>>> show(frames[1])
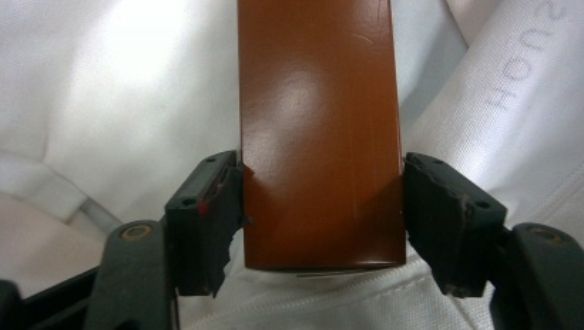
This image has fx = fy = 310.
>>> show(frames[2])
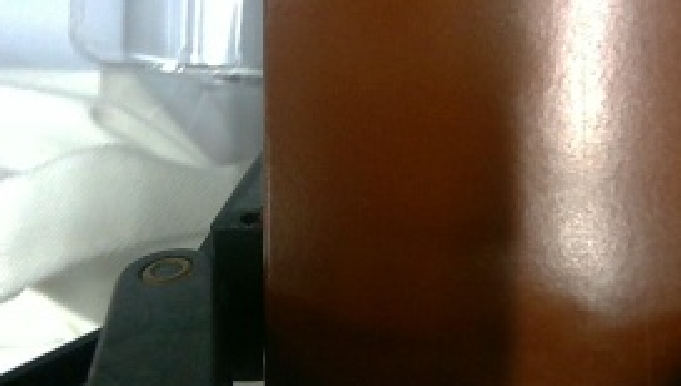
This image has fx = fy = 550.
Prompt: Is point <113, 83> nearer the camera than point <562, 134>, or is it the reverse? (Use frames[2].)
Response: I'd say point <562, 134>.

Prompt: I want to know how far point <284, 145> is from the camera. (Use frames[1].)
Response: Approximately 8.7 cm.

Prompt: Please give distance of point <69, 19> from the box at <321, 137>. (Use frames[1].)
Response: 13.5 cm or so.

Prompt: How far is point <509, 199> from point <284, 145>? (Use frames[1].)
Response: Around 10.3 cm, point to point.

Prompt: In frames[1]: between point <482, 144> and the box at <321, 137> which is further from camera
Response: Point <482, 144> is the farther one.

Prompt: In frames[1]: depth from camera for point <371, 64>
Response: 8.7 cm or so.

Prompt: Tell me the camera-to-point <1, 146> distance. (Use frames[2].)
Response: Maybe 18.0 cm.

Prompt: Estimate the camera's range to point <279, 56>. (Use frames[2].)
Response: 6.8 cm from the camera.

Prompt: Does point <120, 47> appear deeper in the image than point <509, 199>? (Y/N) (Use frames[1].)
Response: Y

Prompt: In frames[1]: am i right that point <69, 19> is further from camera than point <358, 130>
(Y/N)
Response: Y

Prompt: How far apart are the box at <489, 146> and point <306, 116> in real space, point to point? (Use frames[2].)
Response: Best guess: 2.3 cm.

